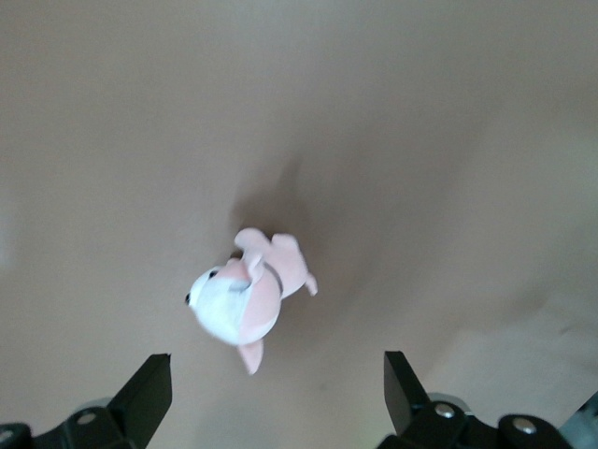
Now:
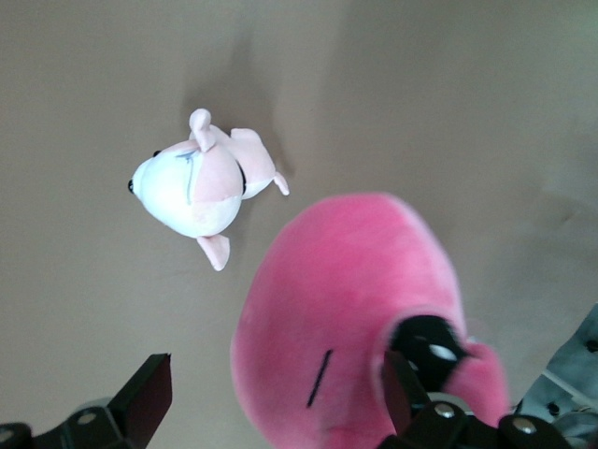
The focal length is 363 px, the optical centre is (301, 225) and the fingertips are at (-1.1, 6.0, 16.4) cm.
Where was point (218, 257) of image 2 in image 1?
[253, 362]
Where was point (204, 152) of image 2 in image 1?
[253, 284]
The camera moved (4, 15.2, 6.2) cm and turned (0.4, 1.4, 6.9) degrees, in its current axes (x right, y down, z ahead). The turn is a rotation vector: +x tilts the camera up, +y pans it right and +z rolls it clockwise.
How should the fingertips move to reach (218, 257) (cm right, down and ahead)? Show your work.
In image 1: (253, 362)
Lens distortion: small
Without the rotation = (253, 362) rotated by (-0.4, -1.4, -6.9) degrees = (261, 371)
Shift in y = 371 − 257 = 114 px
Pixels from centre = 371 − 225 = 146 px
Depth = (focal length × move down − pixels from centre × move ahead) ÷ shift = (363 × 15.2 − 146 × 6.2) ÷ 114 = (5517.6 − 905.2) ÷ 114 = 4612.4 ÷ 114 = 40.5 cm
Right of the camera = (x − centre x) × depth ÷ focal length = (218 − 301) × 40.5 ÷ 363 = -9.3 cm
Down from the camera = (y − centre y) × depth ÷ focal length = (257 − 225) × 40.5 ÷ 363 = 3.6 cm
From the fingertips = (right, down, depth) − fingertips = (-9.3, 3.6, 40.5) − (-1.1, 6.0, 16.4) = (-8.2, -2.4, 24.1) cm
Between the fingers? no
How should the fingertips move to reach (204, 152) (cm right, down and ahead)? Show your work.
In image 1: (253, 284)
Lens distortion: small
Without the rotation = (253, 284) rotated by (-0.4, -1.4, -6.9) degrees = (252, 293)
Shift in y = 293 − 152 = 141 px
Pixels from centre = 293 − 225 = 68 px
Depth = (focal length × move down − pixels from centre × move ahead) ÷ shift = (363 × 15.2 − 68 × 6.2) ÷ 141 = (5517.6 − 421.6) ÷ 141 = 5096 ÷ 141 = 36.1 cm
Right of the camera = (x − centre x) × depth ÷ focal length = (204 − 301) × 36.1 ÷ 363 = -9.6 cm
Down from the camera = (y − centre y) × depth ÷ focal length = (152 − 225) × 36.1 ÷ 363 = -7.3 cm
From the fingertips = (right, down, depth) − fingertips = (-9.6, -7.3, 36.1) − (-1.1, 6.0, 16.4) = (-8.5, -13.3, 19.7) cm
Between the fingers? no
